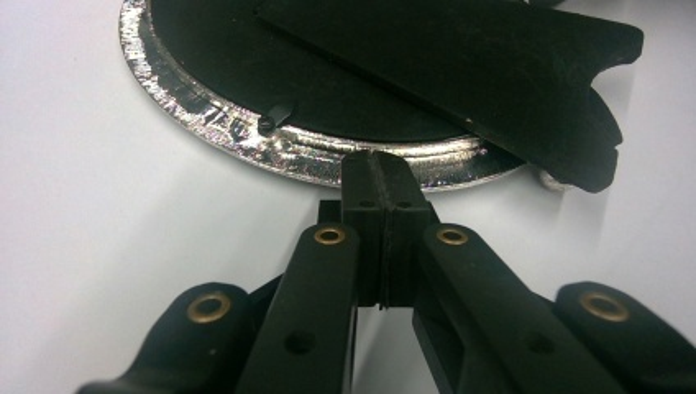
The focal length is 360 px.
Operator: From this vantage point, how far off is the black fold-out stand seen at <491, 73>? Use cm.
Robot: The black fold-out stand seen at <491, 73> sits about 10.7 cm away.
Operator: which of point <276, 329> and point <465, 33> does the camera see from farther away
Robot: That's point <465, 33>.
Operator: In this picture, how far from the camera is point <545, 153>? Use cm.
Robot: It's about 9.4 cm away.
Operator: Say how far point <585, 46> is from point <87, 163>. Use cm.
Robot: Straight line: 16.1 cm.
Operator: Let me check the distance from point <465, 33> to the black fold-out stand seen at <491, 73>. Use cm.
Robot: roughly 2.0 cm
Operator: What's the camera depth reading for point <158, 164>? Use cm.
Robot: Somewhere near 11.6 cm.
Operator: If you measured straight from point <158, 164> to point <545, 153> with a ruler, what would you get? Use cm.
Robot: approx 11.7 cm
